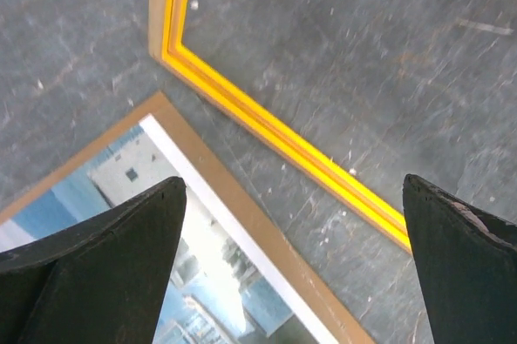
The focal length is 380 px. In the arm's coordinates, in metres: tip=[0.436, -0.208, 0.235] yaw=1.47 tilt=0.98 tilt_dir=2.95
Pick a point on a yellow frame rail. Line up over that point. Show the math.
Yellow frame rail: at (251, 117)
Where the gripper would land: (263, 177)
Gap right in the picture ≈ -0.012 m
Gap up in the picture ≈ 0.058 m
Picture right, in the arm's axes = (cos(yaw), sin(yaw)) = (cos(1.47), sin(1.47)) = (0.101, 0.995)
Picture up, in the arm's axes = (-sin(yaw), cos(yaw)) = (-0.995, 0.101)
Move = gap right * picture right + gap up * picture up = -0.012 * (0.101, 0.995) + 0.058 * (-0.995, 0.101) = (-0.059, -0.006) m
New position = tip + move = (0.436, -0.208) + (-0.059, -0.006) = (0.377, -0.214) m
Distance to move = sqrt((-0.059)^2 + (-0.006)^2) = 0.059 m
Lined up to begin with (within 0.02 m)? 0.059 >= 0.02, so no
